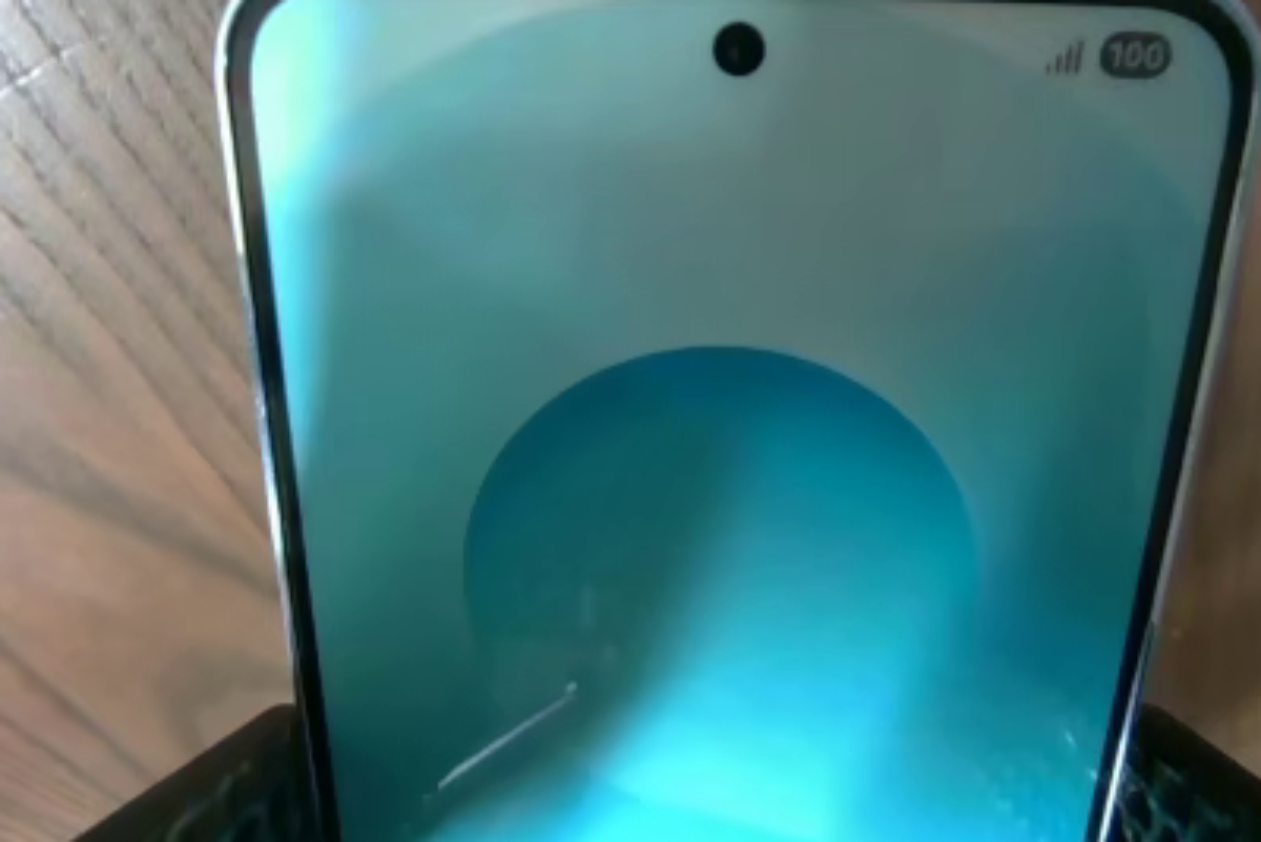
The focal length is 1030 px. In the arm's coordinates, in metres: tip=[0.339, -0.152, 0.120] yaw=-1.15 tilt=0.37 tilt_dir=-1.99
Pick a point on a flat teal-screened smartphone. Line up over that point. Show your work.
Flat teal-screened smartphone: at (723, 534)
Where the gripper would land: (688, 771)
Offset right in the picture ≈ 0.004 m
Offset up in the picture ≈ 0.026 m
Picture right, in the arm's axes = (cos(yaw), sin(yaw)) = (cos(-1.15), sin(-1.15)) = (0.408, -0.913)
Picture up, in the arm's axes = (-sin(yaw), cos(yaw)) = (0.913, 0.408)
Move = offset right × picture right + offset up × picture up = 0.004 × (0.408, -0.913) + 0.026 × (0.913, 0.408) = (0.025, 0.007) m
Goal = tip + move = (0.339, -0.152) + (0.025, 0.007) = (0.364, -0.145) m
Length of the move = √(0.025² + 0.007²) = 0.026 m
Lined up already (within 0.02 m)? 0.026 ≥ 0.02, so no
